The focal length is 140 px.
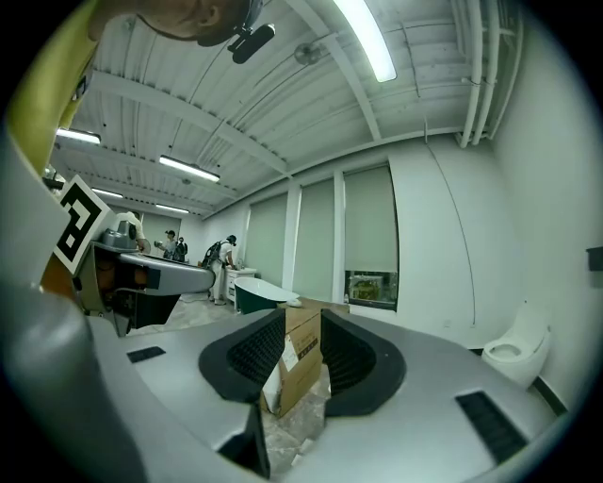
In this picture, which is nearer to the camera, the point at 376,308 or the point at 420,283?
the point at 420,283

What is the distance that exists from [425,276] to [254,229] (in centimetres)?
343.3

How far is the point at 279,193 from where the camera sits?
3080 millimetres

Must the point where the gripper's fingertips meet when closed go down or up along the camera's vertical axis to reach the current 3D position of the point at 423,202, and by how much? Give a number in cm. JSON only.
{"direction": "up", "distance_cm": 51.7}

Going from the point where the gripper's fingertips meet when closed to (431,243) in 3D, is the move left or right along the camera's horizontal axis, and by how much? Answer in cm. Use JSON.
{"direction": "right", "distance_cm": 147.4}

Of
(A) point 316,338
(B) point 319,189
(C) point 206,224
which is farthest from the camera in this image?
(C) point 206,224

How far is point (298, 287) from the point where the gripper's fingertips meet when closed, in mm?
2468

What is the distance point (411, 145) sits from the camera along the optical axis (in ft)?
4.91

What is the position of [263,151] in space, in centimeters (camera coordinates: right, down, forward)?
(-65.2, -148.2, 209.7)

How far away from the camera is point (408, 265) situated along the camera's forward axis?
1.43 metres

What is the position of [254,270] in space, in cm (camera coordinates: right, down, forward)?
(-104.5, 64.5, 299.8)

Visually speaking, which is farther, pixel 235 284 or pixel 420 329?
pixel 235 284

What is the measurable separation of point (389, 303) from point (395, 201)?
1373 mm

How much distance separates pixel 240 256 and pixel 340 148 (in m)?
3.26

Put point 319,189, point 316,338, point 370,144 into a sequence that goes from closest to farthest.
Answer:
point 316,338
point 370,144
point 319,189

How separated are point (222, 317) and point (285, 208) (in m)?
2.38

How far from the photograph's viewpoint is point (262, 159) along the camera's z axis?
2157mm

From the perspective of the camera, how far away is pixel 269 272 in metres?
2.90

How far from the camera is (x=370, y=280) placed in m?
1.88

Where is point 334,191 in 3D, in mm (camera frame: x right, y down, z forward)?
(509, -770, 2155)

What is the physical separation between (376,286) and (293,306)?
3.856 feet

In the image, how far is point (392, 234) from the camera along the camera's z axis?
167.4 centimetres

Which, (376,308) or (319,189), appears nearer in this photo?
(376,308)

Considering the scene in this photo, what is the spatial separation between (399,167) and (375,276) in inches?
61.13

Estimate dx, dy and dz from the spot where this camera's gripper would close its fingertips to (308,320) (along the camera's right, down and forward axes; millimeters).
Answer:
(48, 494, 801)

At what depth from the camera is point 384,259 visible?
1691 millimetres

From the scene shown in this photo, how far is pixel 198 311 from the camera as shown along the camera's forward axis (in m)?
2.08
